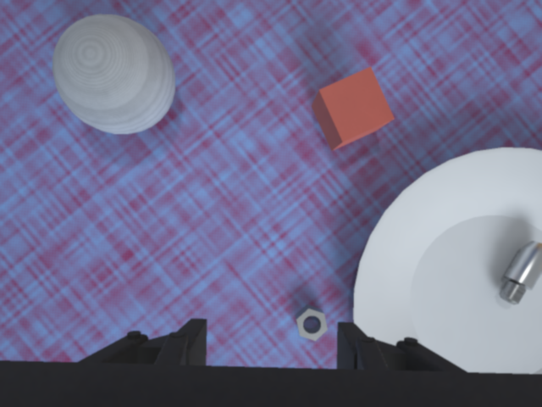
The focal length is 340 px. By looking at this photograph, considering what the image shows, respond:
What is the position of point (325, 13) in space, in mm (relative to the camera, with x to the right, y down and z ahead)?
(39, -134, 243)

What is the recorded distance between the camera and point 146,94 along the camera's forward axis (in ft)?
0.620

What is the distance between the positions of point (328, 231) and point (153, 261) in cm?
12.4

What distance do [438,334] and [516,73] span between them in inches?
7.61

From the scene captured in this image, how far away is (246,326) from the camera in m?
0.241

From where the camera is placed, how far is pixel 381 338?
227 mm

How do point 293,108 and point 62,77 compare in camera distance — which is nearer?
point 62,77

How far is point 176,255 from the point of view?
24.0 cm

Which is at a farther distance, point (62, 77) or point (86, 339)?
point (86, 339)

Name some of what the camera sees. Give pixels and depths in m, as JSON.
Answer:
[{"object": "ball", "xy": [113, 74], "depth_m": 0.177}, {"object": "nut", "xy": [314, 331], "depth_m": 0.235}, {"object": "block", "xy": [351, 108], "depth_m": 0.208}, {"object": "plug", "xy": [522, 273], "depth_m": 0.225}, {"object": "plate", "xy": [458, 263], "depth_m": 0.240}]

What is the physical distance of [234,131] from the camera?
0.791 feet

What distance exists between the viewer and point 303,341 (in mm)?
242

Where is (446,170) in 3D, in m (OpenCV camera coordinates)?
(0.114, -0.021, 0.223)

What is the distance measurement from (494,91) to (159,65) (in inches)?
8.98

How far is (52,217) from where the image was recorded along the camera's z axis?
9.39 inches

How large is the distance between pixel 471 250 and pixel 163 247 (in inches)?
8.45

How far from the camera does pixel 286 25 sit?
0.242m
